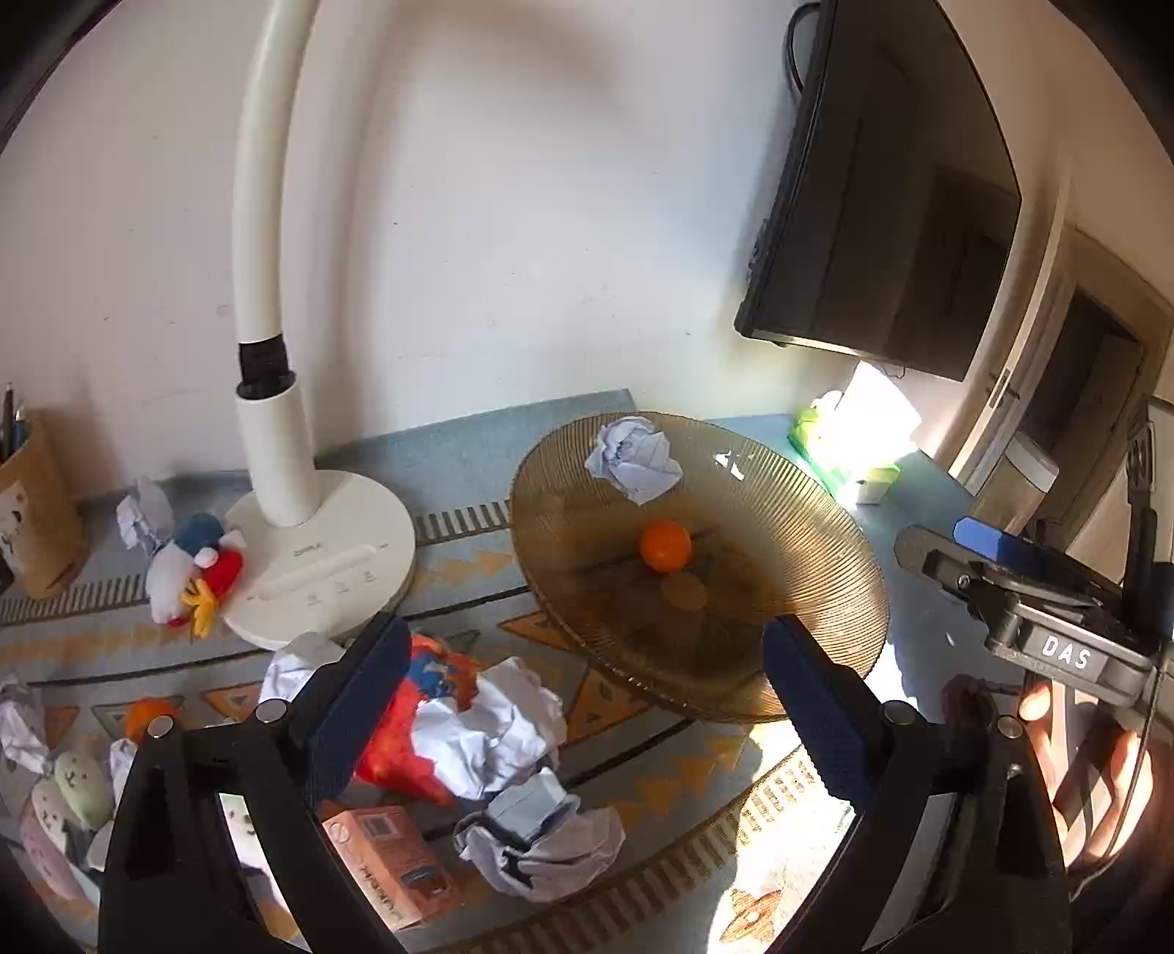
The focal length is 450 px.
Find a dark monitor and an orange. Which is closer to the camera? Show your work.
Dark monitor: at (882, 246), depth ≈ 35.3 cm
Orange: at (666, 548), depth ≈ 32.1 cm
Compare the depths: 32.1 < 35.3
Answer: orange
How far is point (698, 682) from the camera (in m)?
0.26
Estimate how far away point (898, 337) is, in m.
0.48
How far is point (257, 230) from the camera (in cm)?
15.8
